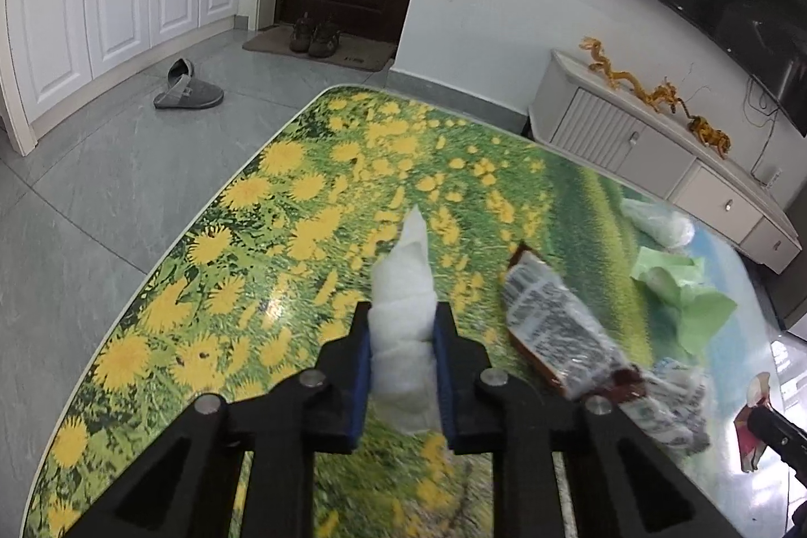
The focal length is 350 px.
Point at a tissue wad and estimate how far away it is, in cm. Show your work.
Pixel: (402, 321)
Endpoints: (368, 322), (434, 320)
Size in pixels = √((434 − 368)² + (322 − 320)²) = 66 px
True size ≈ 2.2 cm
Depth = focal length × true size / size in pixels = 350 × 2.2 / 66 = 11.7 cm
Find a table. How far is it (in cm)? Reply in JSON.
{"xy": [306, 179], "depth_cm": 22.8}
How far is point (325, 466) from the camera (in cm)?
11.3
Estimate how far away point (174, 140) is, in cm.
91.0
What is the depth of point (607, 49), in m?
1.056
